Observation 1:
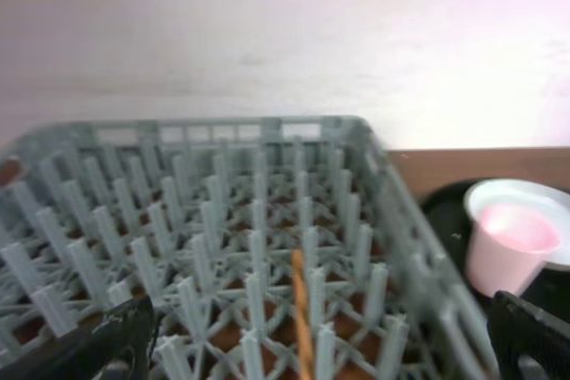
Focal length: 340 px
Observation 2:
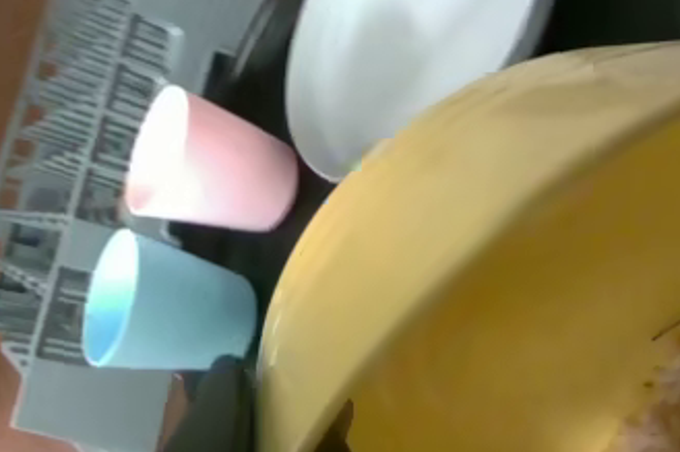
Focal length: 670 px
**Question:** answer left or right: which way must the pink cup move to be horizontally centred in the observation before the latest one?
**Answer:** left

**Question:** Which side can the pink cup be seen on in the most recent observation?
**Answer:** left

